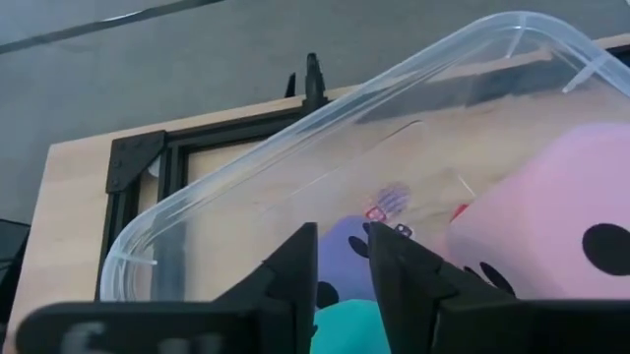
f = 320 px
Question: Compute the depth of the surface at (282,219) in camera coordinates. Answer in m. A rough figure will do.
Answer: 0.30

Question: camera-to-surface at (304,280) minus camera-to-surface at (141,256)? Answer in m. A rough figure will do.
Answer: -0.09

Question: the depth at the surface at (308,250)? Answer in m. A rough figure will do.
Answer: 0.08

